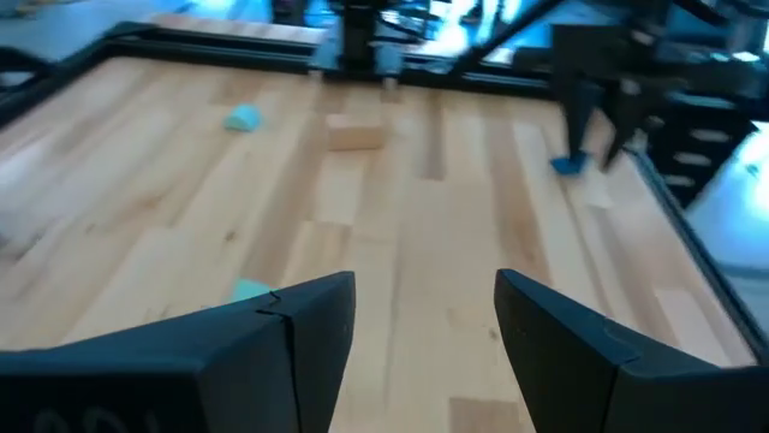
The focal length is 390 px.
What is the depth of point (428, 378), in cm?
26.2
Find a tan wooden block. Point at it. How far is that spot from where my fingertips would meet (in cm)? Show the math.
Where the fingertips would meet: at (424, 288), depth ≈ 11.0 cm
Tan wooden block: at (356, 130), depth ≈ 43.3 cm
Ahead = object depth − fingertip depth = 43.3 − 11.0 = 32.3 cm
Right of the fingertips ≈ -4.6 cm
Down from the fingertips ≈ -11.9 cm
Straight-line distance = √(ahead² + right² + down²) = √(32.3² + (-4.6)² + (-11.9)²) = 34.7 cm
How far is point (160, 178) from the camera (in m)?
0.387
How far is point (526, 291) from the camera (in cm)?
8.8
